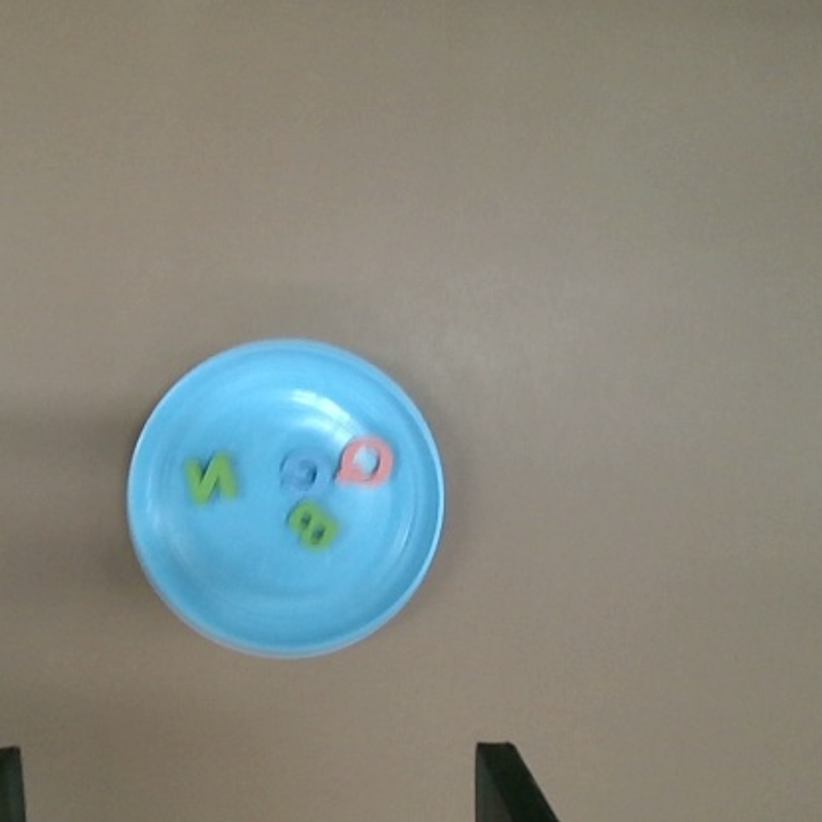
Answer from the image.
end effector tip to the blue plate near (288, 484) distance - 339 mm.
